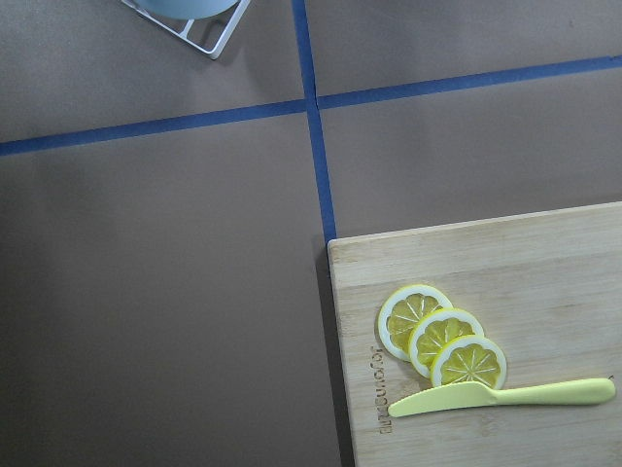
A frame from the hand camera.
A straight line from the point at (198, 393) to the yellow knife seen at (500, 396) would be 237 mm long.
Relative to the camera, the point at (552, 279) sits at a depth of 346 mm.
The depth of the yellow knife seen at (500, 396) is 345 mm.
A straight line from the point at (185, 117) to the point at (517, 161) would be 265 mm long.
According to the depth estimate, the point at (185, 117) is 355 mm from the camera.
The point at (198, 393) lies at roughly 366 mm from the camera.
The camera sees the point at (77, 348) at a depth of 364 mm.
